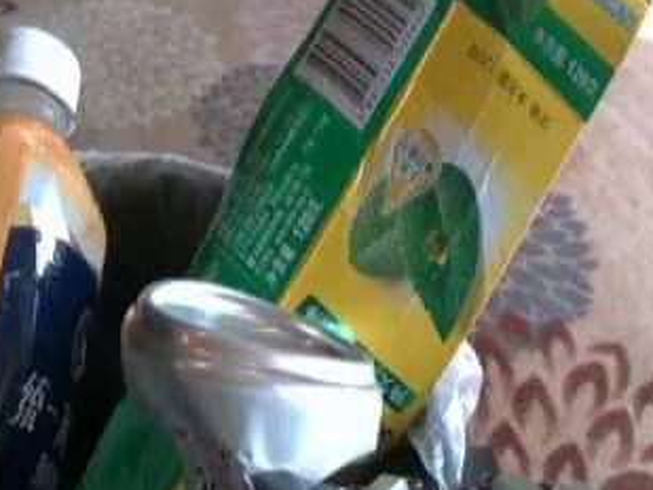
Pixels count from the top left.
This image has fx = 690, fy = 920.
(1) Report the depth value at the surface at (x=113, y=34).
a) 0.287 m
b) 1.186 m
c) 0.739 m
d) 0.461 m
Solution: b
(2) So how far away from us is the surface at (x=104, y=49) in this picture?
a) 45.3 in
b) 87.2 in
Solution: a
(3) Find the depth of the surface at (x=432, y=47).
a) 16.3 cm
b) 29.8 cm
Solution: a
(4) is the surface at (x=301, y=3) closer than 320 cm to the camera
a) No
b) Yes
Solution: b
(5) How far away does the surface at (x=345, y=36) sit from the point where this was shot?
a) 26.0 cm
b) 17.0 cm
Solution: b
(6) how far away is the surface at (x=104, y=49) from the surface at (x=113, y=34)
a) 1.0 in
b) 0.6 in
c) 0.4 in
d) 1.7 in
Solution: d
